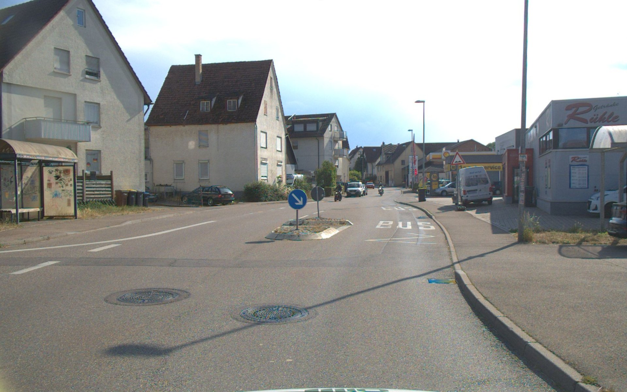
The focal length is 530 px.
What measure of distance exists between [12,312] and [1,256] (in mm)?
5660

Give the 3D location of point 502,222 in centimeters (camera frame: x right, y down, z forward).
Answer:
(733, 115, 2108)

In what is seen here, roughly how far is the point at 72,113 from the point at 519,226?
24.7 meters

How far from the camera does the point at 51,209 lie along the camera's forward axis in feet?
67.6

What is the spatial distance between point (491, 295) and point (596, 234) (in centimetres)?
1001

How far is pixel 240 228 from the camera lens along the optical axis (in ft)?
62.9

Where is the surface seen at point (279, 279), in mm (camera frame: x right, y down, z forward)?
(-678, 1414, 9057)

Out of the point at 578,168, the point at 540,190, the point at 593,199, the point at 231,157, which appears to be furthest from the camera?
the point at 231,157

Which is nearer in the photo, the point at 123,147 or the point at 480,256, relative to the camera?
the point at 480,256

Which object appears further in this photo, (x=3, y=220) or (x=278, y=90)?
(x=278, y=90)

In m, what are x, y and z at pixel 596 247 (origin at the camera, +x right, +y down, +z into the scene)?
(6.76, 1.26, 12.84)

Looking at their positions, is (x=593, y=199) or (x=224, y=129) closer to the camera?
(x=593, y=199)

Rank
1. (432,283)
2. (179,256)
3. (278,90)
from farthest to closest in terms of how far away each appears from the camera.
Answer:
(278,90), (179,256), (432,283)

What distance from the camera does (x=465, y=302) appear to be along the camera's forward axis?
731 centimetres

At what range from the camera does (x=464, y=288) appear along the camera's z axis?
27.2 ft

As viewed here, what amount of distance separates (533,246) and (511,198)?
19846mm

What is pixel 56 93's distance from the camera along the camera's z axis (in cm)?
2922

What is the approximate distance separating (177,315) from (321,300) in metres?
1.98

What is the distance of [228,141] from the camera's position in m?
46.8

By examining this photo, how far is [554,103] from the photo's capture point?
2272cm

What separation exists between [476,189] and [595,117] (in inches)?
457

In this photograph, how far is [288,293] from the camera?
25.7 feet

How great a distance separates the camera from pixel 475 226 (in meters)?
19.9
